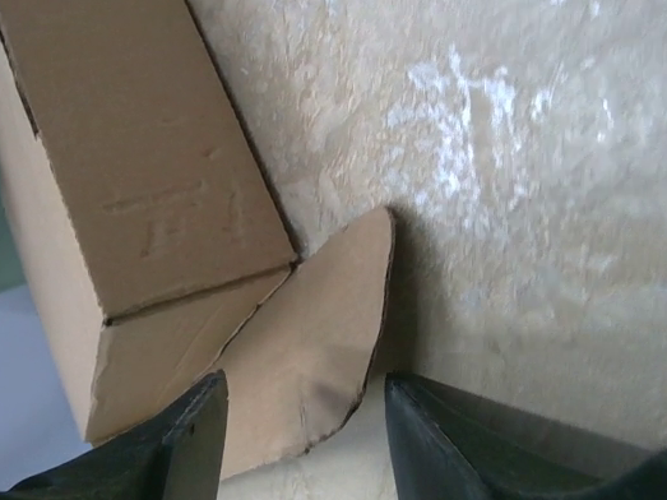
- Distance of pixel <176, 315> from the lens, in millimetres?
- 163 mm
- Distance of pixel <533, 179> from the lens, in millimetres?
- 103 mm
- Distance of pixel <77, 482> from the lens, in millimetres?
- 69 mm
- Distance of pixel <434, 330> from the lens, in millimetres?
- 136 mm
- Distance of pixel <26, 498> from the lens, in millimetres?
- 43 mm
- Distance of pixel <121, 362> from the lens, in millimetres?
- 173 mm
